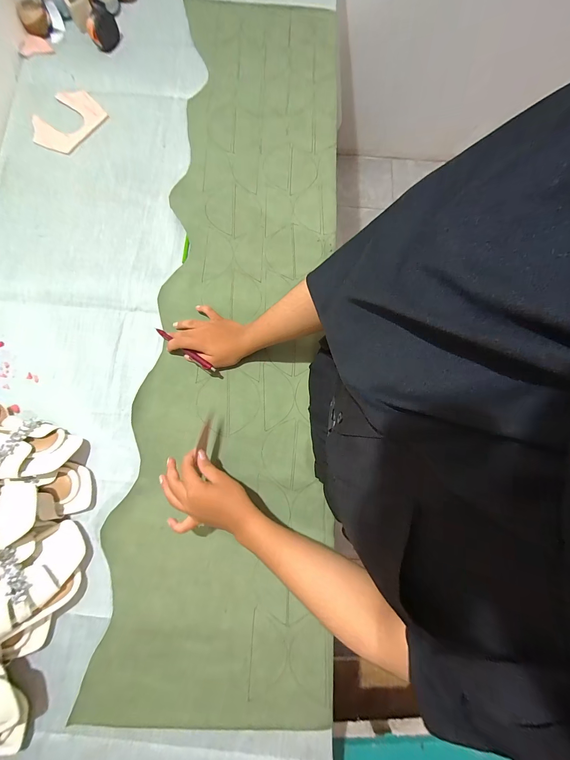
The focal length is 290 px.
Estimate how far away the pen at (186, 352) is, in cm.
50.2
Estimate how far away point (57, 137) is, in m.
0.59
